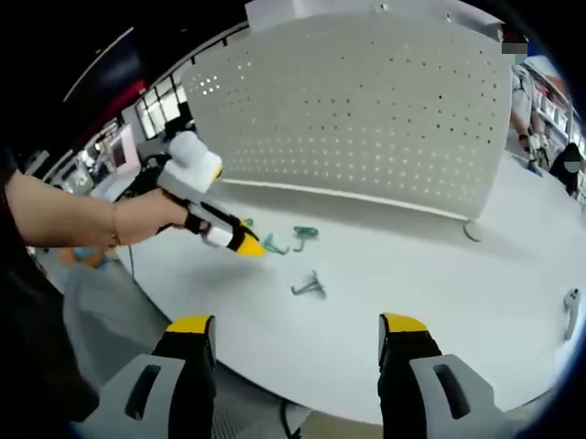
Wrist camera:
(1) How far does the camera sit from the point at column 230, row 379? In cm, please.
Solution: It's 18.6 centimeters away.
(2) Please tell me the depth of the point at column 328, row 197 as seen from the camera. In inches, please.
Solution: Somewhere near 16.4 inches.
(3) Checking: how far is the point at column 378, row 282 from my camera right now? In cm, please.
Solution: 25.4 centimeters from the camera.
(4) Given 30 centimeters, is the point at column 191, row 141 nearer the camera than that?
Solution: Yes
